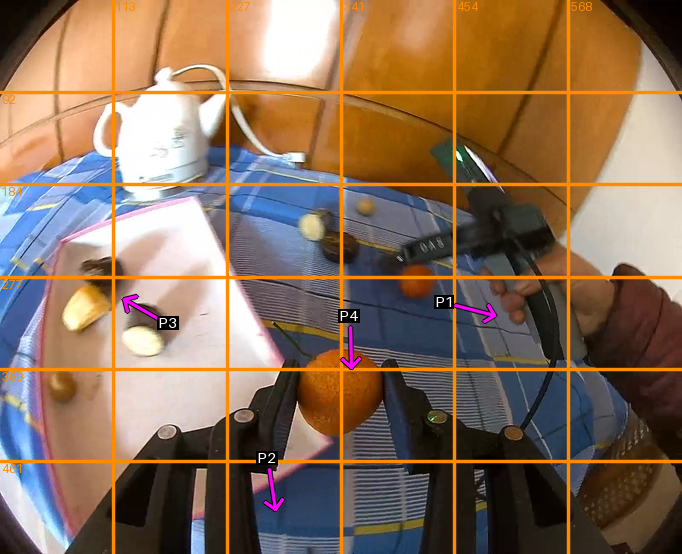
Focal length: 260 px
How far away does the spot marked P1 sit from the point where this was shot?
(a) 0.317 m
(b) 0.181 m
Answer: (a) 0.317 m
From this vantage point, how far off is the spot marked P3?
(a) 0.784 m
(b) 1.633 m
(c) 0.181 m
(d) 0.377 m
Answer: (c) 0.181 m
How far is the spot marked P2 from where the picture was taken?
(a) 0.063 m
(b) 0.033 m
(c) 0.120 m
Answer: (c) 0.120 m
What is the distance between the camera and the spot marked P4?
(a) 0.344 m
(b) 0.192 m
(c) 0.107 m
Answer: (c) 0.107 m
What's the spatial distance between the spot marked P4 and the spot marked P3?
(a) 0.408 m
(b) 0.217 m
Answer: (b) 0.217 m
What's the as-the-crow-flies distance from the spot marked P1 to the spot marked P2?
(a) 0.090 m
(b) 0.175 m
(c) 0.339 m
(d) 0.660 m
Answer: (c) 0.339 m
